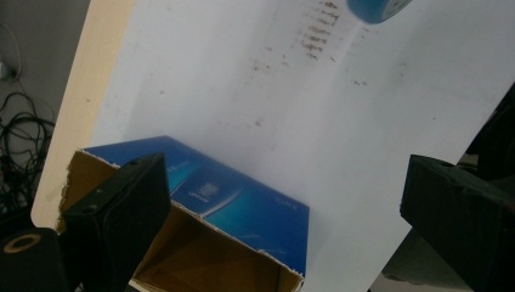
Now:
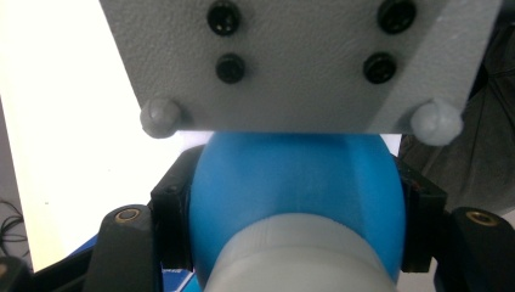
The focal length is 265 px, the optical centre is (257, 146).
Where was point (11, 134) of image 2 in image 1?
[92, 25]
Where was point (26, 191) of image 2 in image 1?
[79, 82]
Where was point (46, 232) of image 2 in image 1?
[78, 127]
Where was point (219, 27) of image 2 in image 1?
out of view
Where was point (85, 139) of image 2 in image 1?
[156, 56]
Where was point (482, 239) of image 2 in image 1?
on the gripper
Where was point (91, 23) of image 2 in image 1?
out of view
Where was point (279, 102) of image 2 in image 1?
out of view
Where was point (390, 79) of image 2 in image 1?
out of view
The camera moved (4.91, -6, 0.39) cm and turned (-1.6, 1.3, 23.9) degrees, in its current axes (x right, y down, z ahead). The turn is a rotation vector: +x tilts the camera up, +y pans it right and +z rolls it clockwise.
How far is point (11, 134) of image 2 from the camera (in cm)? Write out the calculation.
Match in image 1: (92, 25)
Lens distortion: small
With the camera's turn undone = (92, 25) rotated by (1.6, -1.3, -23.9) degrees = (44, 95)
Parallax in y = 95 - 134 = -39 px
Pixels from centre = 95 - 146 = -51 px
Depth = (focal length * move down - pixels from centre * move ahead) / parallax = (265 * (-6) - (-51) * 0.39) / (-39) = (-1590 - (-19.89)) / (-39) = -1570.11 / (-39) = 40.3 cm
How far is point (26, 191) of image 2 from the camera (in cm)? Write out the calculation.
Match in image 1: (79, 82)
Lens distortion: small
With the camera's turn undone = (79, 82) rotated by (1.6, -1.3, -23.9) degrees = (57, 154)
Parallax in y = 154 - 191 = -37 px
Pixels from centre = 154 - 146 = 8 px
Depth = (focal length * move down - pixels from centre * move ahead) / parallax = (265 * (-6) - 8 * 0.39) / (-37) = (-1590 - 3.12) / (-37) = -1593.12 / (-37) = 43.1 cm
